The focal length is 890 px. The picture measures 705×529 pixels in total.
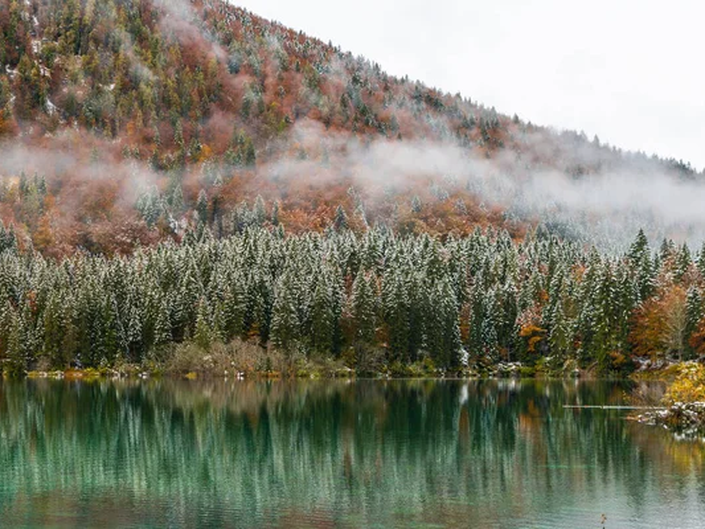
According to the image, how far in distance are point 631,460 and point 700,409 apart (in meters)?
17.4

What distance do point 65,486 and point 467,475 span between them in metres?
20.3

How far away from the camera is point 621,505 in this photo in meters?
38.4

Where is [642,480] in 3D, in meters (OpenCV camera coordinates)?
(14.48, 10.81, 44.46)

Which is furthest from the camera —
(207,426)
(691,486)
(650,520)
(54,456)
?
(207,426)

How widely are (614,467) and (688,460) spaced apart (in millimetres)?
4934

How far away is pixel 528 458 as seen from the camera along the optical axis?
2062 inches

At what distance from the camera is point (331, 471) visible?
4826 centimetres

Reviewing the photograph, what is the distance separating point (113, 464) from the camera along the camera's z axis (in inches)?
1984

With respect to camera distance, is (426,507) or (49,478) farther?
(49,478)

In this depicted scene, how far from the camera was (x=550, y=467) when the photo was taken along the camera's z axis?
48881mm

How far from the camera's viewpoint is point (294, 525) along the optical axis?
34668 millimetres

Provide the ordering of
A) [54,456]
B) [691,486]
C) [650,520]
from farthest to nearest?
[54,456], [691,486], [650,520]

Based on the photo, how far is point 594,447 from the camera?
5576 centimetres

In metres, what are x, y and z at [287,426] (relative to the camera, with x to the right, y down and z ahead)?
(-4.94, 12.36, 67.96)

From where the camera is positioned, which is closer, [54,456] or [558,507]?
[558,507]

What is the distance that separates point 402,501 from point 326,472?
906 cm

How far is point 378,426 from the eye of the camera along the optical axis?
2684 inches

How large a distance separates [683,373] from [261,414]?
34438 mm

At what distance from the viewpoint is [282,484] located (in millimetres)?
44080

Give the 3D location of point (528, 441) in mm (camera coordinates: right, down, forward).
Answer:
(11839, 11887, 59907)

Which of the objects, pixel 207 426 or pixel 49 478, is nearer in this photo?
pixel 49 478

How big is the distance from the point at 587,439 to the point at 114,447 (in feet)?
102
